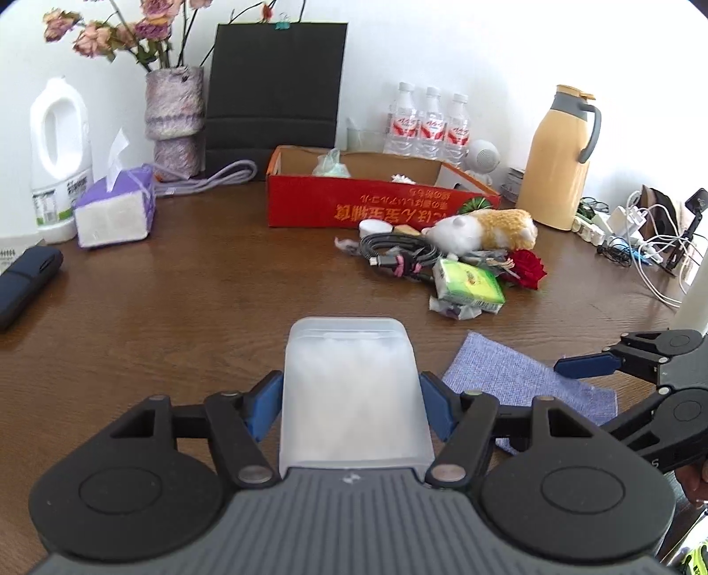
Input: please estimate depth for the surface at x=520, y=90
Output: around 62.3 cm
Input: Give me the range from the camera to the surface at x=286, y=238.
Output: around 38.6 cm
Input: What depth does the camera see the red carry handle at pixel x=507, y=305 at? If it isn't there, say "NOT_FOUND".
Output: NOT_FOUND
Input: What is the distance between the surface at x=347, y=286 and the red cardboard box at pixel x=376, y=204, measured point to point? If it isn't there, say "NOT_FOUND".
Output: around 15.0 cm
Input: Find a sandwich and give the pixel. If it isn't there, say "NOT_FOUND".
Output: NOT_FOUND
